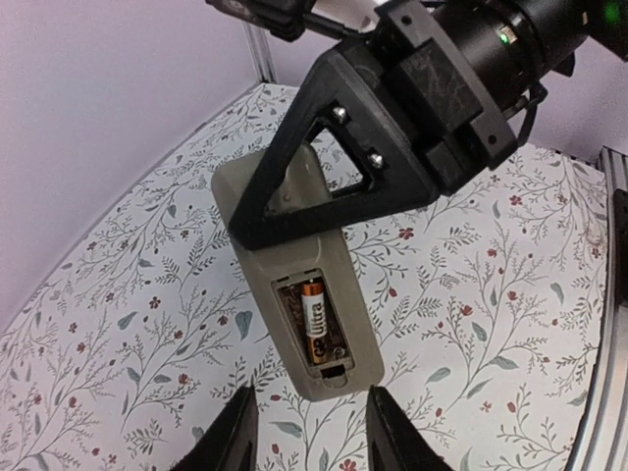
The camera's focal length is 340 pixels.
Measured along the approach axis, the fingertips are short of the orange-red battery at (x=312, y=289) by 62 millimetres.
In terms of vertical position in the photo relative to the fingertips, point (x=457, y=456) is further down.
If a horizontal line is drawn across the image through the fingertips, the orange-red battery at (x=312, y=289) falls above it.
